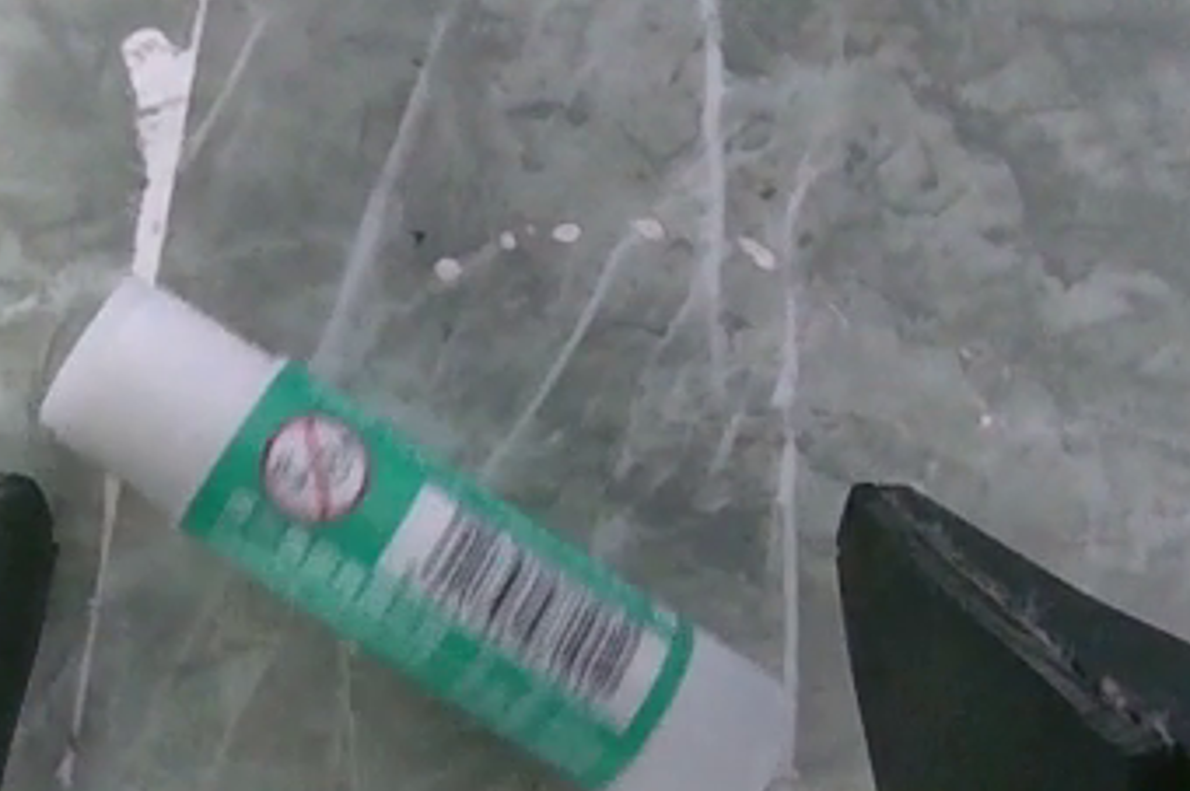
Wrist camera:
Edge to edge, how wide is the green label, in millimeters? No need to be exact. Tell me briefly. I'd put it at 18 mm.
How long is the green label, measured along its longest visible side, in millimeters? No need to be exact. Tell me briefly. Best guess, 49 mm.
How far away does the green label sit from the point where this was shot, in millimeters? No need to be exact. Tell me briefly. 143 mm from the camera.
